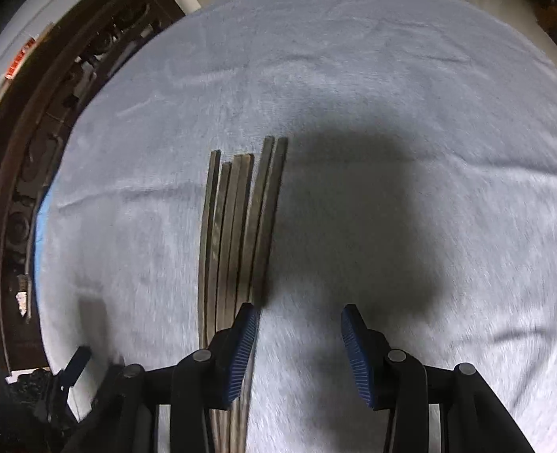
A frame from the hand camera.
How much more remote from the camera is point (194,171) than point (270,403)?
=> 5.0 centimetres, approximately.
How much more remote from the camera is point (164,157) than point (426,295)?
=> 7.6 centimetres, approximately.
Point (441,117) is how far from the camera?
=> Close to 12.3 centimetres.
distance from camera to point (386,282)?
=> It's 11.5 centimetres away.
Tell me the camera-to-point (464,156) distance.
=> Roughly 11.4 centimetres from the viewpoint.
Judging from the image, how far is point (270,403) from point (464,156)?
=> I'd say 19.3 centimetres.
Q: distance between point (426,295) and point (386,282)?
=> The distance is about 2.3 centimetres.
